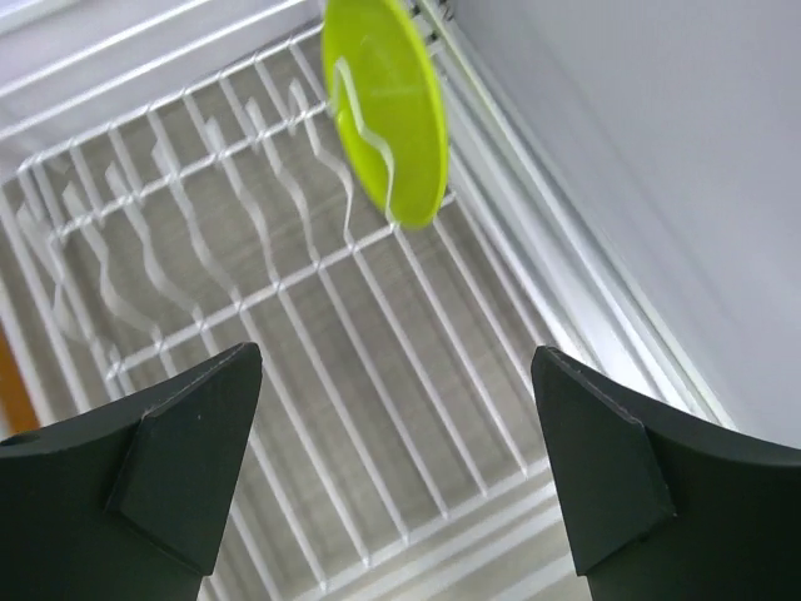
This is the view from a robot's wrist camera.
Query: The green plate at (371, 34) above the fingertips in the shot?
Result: Yes.
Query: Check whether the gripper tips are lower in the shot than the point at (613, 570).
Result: No.
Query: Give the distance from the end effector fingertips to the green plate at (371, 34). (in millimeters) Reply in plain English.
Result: Straight-line range from the fingertips to the green plate: 208 mm.
